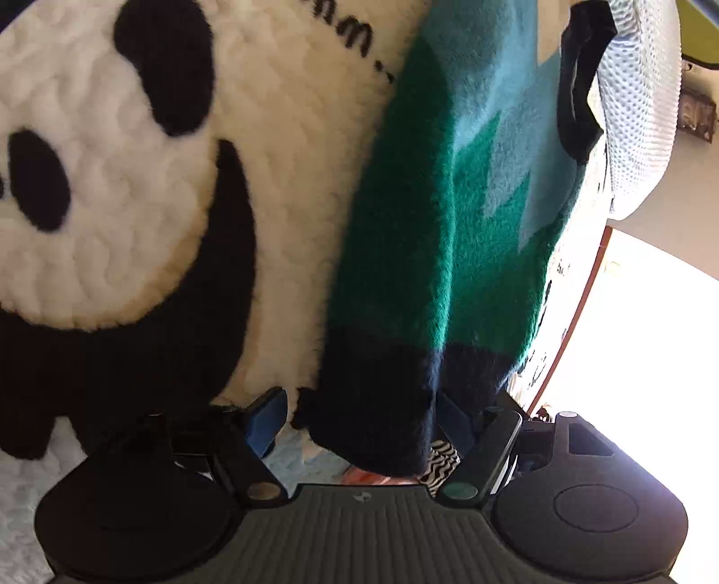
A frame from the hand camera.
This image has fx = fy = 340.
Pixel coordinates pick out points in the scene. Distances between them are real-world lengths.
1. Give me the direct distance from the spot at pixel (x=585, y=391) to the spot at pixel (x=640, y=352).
~0.53 m.
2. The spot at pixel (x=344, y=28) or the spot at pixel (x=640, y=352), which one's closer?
The spot at pixel (x=344, y=28).
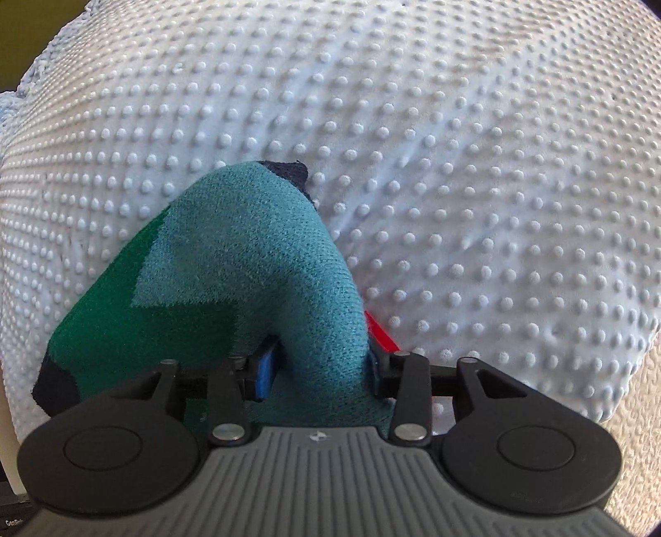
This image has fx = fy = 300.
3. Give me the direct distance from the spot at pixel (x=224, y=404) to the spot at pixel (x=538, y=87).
~0.32 m.
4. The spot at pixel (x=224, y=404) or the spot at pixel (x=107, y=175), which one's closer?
The spot at pixel (x=224, y=404).
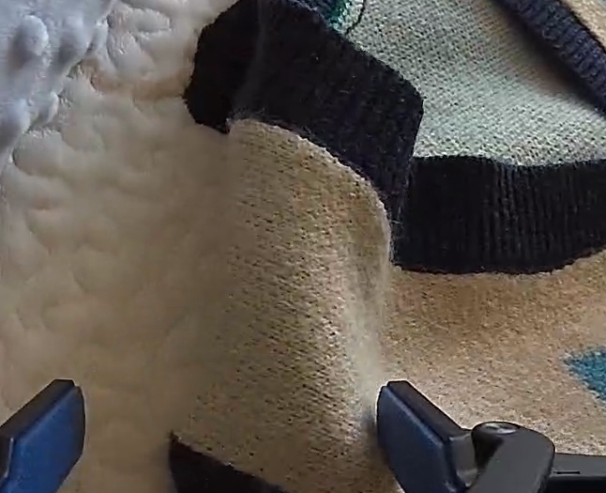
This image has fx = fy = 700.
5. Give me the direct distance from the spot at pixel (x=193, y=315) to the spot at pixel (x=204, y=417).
~0.03 m.
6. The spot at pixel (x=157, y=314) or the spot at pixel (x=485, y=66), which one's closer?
The spot at pixel (x=157, y=314).
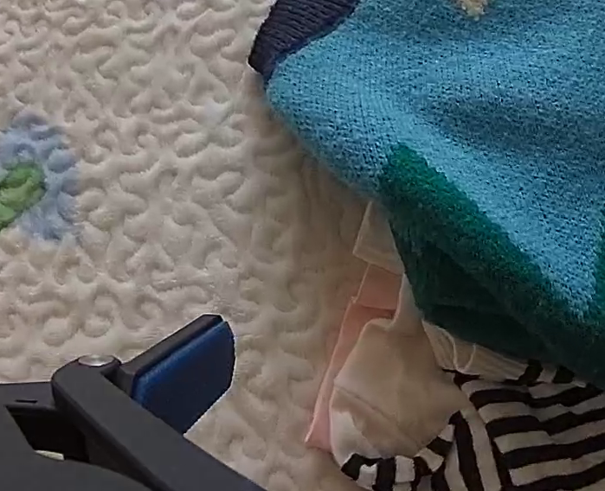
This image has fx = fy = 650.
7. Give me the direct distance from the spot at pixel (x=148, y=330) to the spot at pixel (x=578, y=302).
~0.17 m.
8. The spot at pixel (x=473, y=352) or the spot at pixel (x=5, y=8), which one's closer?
The spot at pixel (x=473, y=352).
